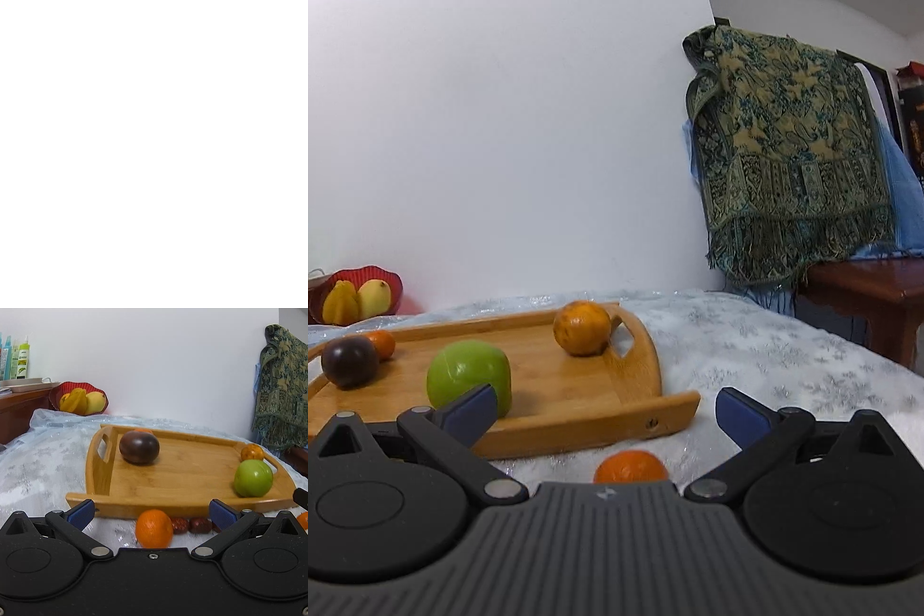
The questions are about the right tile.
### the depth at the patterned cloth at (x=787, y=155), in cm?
Maybe 68.7 centimeters.

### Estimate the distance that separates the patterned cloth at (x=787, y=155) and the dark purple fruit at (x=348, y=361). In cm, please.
Approximately 86.9 centimeters.

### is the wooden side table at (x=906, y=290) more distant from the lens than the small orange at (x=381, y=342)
yep

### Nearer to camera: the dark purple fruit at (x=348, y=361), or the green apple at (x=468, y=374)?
The green apple, I think.

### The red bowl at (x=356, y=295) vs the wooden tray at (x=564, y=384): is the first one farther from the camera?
yep

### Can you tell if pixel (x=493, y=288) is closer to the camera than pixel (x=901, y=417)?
nope

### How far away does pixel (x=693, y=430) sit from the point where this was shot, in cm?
Around 20.7 centimeters.

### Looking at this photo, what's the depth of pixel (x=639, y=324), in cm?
About 29.5 centimeters.

